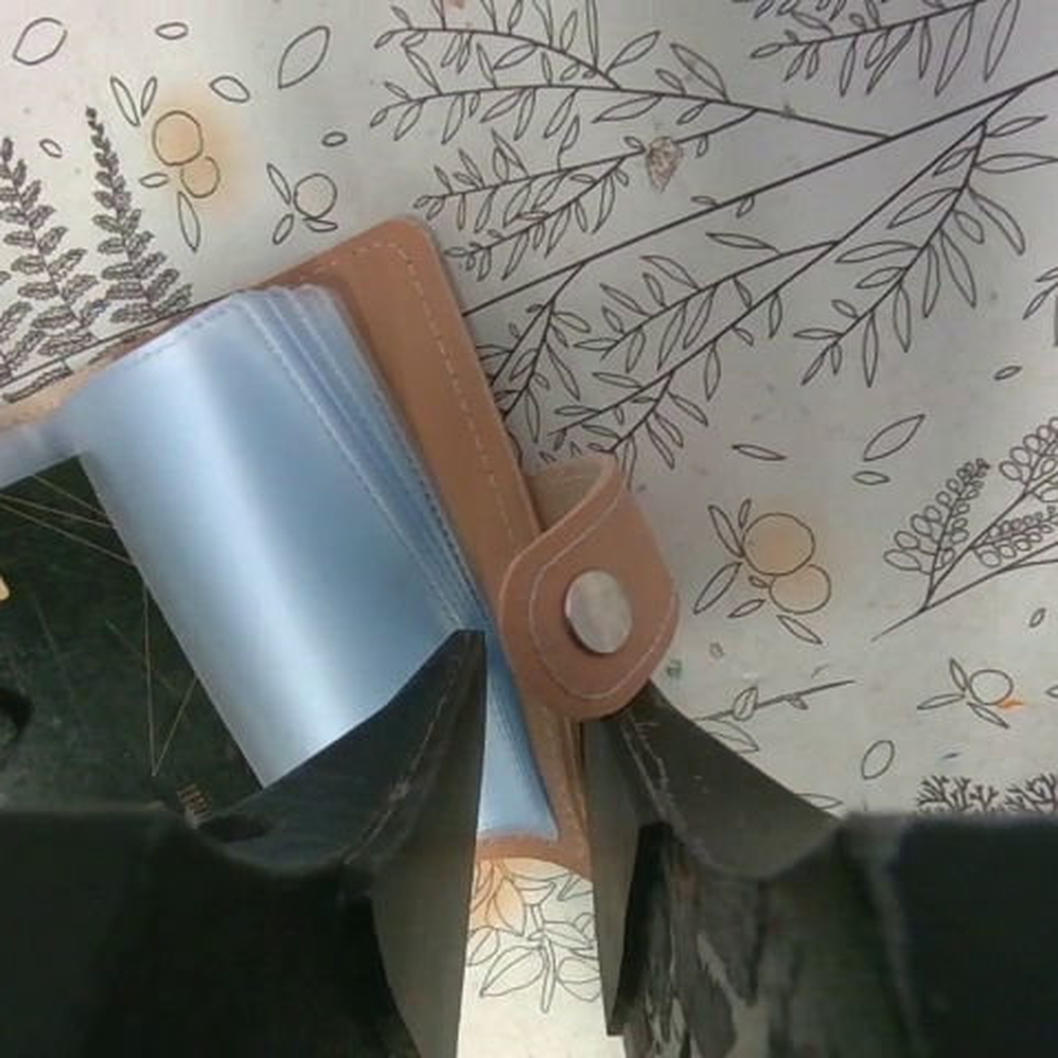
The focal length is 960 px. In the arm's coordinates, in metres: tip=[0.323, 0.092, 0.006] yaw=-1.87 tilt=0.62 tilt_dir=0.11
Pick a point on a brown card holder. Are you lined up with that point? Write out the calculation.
Brown card holder: at (589, 530)
Going straight down, the gripper lands at: (543, 641)
Offset right in the image ≈ 0.013 m
Offset up in the image ≈ 0.027 m
Image right, in the arm's axes = (cos(yaw), sin(yaw)) = (cos(-1.87), sin(-1.87)) = (-0.295, -0.956)
Image up, in the arm's axes = (-sin(yaw), cos(yaw)) = (0.956, -0.295)
Move = offset right × image right + offset up × image up = 0.013 × (-0.295, -0.956) + 0.027 × (0.956, -0.295) = (0.022, -0.020) m
Goal = tip + move = (0.323, 0.092) + (0.022, -0.020) = (0.345, 0.072) m
Length of the move = √(0.022² + (-0.020)²) = 0.030 m
Lined up (within 0.02 m)? 0.030 ≥ 0.02, so no
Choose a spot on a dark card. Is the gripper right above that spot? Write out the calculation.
Dark card: at (1, 596)
Going straight down, the gripper lands at: (543, 641)
Offset right in the image ≈ -0.085 m
Offset up in the image ≈ 0.008 m
Image right, in the arm's axes = (cos(yaw), sin(yaw)) = (cos(-1.87), sin(-1.87)) = (-0.295, -0.956)
Image up, in the arm's axes = (-sin(yaw), cos(yaw)) = (0.956, -0.295)
Move = offset right × image right + offset up × image up = -0.085 × (-0.295, -0.956) + 0.008 × (0.956, -0.295) = (0.033, 0.079) m
Goal = tip + move = (0.323, 0.092) + (0.033, 0.079) = (0.356, 0.171) m
Length of the move = √(0.033² + 0.079²) = 0.086 m
Lined up (within 0.02 m)? 0.086 ≥ 0.02, so no
